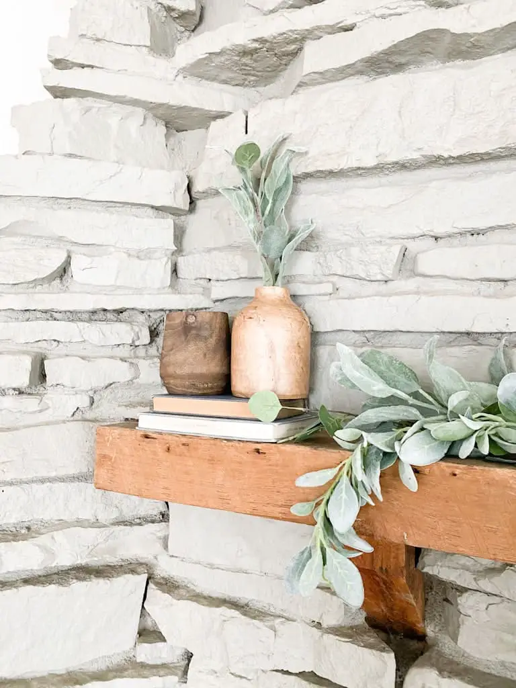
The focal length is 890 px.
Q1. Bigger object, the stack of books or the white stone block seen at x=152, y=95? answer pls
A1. white stone block

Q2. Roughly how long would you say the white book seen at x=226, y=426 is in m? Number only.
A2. 0.23

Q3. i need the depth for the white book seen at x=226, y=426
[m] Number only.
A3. 1.18

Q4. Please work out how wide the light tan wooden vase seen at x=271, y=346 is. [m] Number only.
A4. 0.11

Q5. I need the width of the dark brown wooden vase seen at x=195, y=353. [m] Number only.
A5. 0.10

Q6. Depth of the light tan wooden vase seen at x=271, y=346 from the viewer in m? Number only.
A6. 1.22

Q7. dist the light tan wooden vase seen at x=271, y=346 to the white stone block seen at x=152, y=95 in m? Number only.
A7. 0.49

